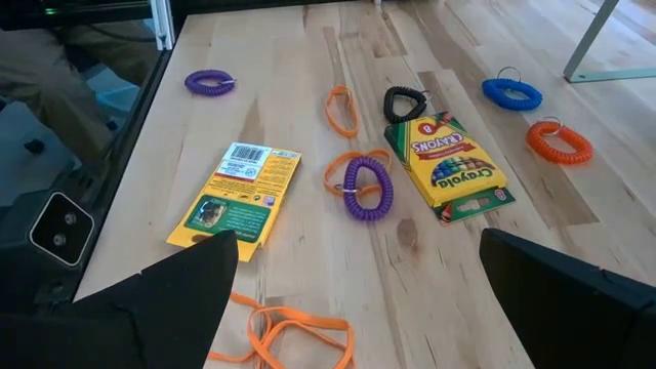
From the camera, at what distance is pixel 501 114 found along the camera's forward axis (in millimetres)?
347

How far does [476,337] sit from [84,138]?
1291 mm

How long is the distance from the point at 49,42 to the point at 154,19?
0.88 metres

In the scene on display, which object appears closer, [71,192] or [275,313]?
[275,313]

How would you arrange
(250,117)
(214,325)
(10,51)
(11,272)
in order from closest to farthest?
(214,325) → (11,272) → (250,117) → (10,51)

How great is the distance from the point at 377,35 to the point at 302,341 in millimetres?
407

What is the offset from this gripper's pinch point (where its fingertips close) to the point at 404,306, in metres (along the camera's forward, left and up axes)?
(0.115, -0.037, -0.066)

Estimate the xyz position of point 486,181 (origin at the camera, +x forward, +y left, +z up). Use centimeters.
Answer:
(27.8, -12.8, 0.1)

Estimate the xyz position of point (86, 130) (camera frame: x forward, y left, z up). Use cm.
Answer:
(107.1, 81.4, 17.1)

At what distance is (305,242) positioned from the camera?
260 mm

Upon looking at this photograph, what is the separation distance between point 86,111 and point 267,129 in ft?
3.42

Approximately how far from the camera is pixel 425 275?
0.781 feet

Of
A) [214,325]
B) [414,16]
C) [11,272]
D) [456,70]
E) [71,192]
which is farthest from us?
[414,16]

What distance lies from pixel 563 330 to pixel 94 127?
1.33m

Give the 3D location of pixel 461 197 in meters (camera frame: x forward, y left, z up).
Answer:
(0.276, -0.106, -0.012)

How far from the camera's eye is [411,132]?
31.9 centimetres

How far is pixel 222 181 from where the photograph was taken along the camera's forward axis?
0.29m

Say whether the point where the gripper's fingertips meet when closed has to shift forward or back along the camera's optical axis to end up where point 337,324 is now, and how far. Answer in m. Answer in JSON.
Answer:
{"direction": "forward", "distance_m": 0.107}

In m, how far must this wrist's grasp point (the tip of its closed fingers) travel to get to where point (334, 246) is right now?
0.15

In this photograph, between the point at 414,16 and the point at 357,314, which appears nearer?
the point at 357,314

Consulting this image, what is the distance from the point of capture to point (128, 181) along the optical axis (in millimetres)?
307

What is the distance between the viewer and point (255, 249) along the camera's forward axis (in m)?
0.25

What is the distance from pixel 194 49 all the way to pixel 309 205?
0.32m

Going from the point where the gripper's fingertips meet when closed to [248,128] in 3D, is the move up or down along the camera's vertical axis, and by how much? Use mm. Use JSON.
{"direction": "up", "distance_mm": 76}

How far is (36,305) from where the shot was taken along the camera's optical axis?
0.766 feet

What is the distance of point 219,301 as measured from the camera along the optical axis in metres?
0.09

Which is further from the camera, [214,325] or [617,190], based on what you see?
[617,190]
